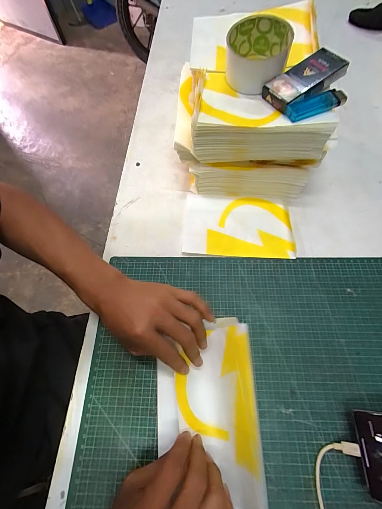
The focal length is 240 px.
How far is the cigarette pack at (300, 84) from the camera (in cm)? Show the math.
Edge pixels: (269, 104), (342, 57)
Real size ≈ 11.4 cm
Apparent size = √((342 − 269)² + (104 − 57)²) = 87 px
Distance = focal length × real size ÷ apparent size = 240 × 11.4 ÷ 87 = 31.4 cm
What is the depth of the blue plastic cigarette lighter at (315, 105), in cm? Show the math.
Edge pixels: (284, 115), (345, 94)
Real size ≈ 8.2 cm
Apparent size = √((345 − 284)² + (115 − 94)²) = 65 px
Distance = focal length × real size ÷ apparent size = 240 × 8.2 ÷ 65 = 30.3 cm
